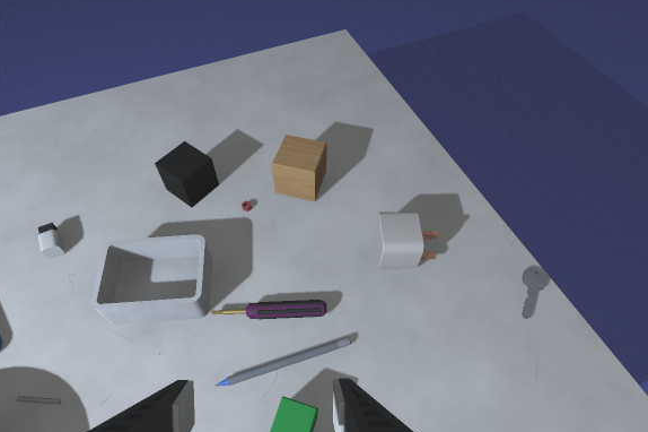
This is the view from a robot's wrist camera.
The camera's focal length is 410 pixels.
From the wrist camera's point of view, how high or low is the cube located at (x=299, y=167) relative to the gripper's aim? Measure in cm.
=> 10.4 centimetres up
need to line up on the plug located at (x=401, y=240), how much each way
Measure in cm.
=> 10.1 centimetres to the right, 3.6 centimetres up
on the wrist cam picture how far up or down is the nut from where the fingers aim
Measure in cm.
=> 7.0 centimetres up
